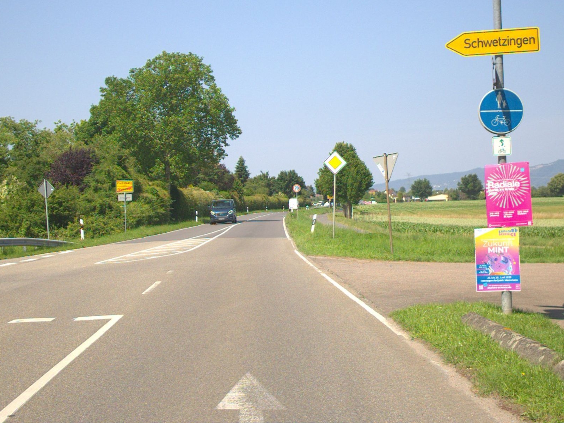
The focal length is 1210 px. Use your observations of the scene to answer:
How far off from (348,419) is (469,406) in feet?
3.40

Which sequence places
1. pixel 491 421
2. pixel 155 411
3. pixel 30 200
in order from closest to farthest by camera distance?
pixel 491 421
pixel 155 411
pixel 30 200

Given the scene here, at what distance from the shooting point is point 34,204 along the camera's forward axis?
7175 centimetres

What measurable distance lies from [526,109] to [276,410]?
8802 millimetres

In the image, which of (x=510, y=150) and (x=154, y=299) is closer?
(x=510, y=150)

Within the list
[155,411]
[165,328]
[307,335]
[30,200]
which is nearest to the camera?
[155,411]

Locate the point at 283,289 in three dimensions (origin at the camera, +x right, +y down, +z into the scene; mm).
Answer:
(26, 1288, 19966)

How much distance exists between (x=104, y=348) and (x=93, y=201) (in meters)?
63.8

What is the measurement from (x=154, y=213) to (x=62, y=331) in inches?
2508

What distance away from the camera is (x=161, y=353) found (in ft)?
39.3

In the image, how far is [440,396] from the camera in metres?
9.11

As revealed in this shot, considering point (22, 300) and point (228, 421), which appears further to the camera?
point (22, 300)

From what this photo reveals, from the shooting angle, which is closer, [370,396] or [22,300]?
[370,396]

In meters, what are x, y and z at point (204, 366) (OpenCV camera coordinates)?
(-0.69, 1.37, 10.79)

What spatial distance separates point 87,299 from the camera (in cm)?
1914

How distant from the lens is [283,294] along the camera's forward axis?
19.2 m

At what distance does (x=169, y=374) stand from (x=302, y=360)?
56.7 inches

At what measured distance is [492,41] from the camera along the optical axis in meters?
16.1

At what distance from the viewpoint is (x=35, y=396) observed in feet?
30.7

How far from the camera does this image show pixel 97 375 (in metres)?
10.4

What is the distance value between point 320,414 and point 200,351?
12.1ft

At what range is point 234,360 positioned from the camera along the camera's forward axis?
11345 millimetres

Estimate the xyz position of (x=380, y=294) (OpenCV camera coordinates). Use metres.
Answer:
(1.55, 1.29, 18.98)
